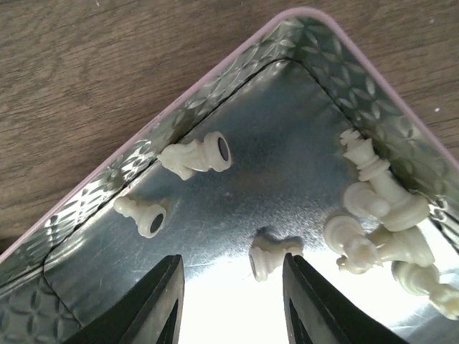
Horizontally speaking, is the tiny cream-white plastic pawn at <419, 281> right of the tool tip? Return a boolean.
true
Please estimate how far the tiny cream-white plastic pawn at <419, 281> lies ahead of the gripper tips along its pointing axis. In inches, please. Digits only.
0.6
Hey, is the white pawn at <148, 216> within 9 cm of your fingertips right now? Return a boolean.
true
